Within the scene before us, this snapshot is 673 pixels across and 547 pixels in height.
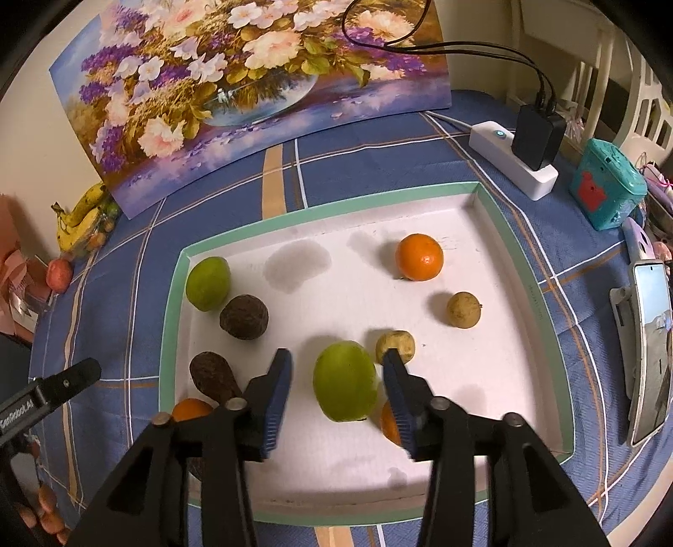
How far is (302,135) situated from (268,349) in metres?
0.30

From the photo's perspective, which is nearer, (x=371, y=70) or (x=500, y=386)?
(x=500, y=386)

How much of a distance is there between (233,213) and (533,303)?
30.0cm

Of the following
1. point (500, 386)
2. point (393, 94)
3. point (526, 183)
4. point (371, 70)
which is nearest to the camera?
point (500, 386)

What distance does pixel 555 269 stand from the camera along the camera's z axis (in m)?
0.17

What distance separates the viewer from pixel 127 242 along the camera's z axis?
31.5 centimetres

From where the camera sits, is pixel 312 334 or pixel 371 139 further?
pixel 371 139

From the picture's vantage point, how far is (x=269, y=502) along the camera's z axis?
0.14 m

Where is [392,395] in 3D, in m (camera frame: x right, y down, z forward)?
(0.021, 0.040, 0.089)

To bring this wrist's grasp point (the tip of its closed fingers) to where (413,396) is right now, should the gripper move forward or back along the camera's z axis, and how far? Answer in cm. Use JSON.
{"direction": "back", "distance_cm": 5.1}

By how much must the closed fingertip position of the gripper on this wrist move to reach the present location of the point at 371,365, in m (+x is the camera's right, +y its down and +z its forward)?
(0.019, 0.006, 0.011)

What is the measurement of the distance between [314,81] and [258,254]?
24.9 cm

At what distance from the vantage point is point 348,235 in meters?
0.22

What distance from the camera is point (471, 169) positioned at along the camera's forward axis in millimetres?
238

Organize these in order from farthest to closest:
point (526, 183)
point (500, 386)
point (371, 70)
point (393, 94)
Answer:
point (393, 94), point (371, 70), point (526, 183), point (500, 386)

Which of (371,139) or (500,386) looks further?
(371,139)

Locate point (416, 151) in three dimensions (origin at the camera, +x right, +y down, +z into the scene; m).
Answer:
(0.095, -0.162, 0.263)

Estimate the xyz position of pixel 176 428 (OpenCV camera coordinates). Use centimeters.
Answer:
(-5.2, 4.5, 6.4)

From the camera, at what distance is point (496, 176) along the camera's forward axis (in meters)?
0.23

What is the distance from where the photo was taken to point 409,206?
0.21 meters

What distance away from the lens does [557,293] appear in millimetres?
160

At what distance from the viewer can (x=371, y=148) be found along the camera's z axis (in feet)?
0.91

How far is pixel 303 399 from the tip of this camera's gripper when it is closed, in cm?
6.1

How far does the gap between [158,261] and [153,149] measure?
0.611ft

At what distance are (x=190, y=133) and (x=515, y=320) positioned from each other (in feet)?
1.44

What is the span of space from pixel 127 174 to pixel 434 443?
495 millimetres

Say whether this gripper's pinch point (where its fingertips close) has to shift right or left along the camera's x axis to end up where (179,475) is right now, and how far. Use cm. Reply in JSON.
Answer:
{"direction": "left", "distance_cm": 4.7}
